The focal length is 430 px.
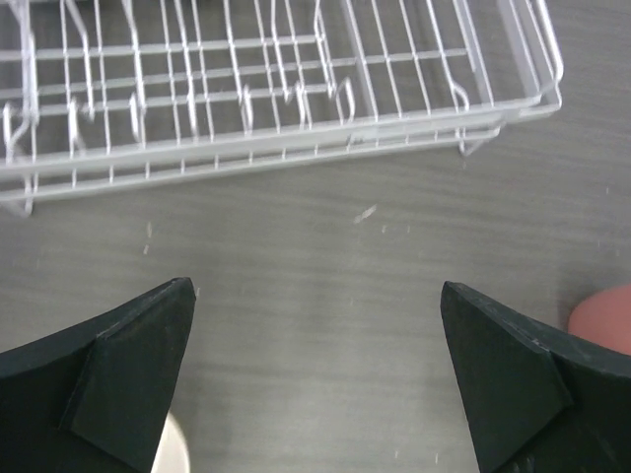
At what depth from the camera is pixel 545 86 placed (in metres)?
0.293

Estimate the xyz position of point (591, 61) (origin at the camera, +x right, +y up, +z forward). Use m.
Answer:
(0.302, 0.192, 0.457)

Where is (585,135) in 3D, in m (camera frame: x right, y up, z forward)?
(0.281, 0.105, 0.435)

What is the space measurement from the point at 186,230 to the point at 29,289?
129 mm

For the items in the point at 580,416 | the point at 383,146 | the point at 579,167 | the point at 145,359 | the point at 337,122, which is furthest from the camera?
the point at 579,167

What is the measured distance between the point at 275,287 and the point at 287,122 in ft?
0.490

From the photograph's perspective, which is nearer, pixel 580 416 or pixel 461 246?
pixel 580 416

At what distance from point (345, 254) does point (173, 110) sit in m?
0.196

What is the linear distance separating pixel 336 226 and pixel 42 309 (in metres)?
0.247

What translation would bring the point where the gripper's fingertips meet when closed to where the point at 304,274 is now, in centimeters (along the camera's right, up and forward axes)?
(-0.9, -1.4, 21.9)

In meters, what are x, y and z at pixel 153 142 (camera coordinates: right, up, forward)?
(-0.140, 0.081, 0.369)

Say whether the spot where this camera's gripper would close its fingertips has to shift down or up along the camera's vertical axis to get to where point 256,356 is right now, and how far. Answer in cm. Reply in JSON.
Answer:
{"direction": "down", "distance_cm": 7.9}

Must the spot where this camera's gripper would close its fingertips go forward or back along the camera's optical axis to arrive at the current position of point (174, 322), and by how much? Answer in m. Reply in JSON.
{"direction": "back", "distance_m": 0.019}

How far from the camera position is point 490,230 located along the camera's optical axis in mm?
399

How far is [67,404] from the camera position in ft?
0.252

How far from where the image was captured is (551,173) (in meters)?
0.420

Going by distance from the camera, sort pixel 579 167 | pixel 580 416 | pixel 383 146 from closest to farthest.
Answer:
pixel 580 416
pixel 383 146
pixel 579 167

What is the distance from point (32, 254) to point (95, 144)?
4.06 inches

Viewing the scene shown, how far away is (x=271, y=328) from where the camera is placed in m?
0.355

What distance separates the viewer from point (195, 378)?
0.339 metres

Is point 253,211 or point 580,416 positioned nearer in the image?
point 580,416

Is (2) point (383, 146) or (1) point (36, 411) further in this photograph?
(2) point (383, 146)

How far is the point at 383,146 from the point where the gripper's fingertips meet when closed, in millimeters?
216

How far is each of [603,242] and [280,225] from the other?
0.318 m

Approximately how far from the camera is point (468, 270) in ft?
1.272

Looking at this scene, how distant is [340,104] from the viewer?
397 mm

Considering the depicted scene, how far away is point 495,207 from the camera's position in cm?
40.5
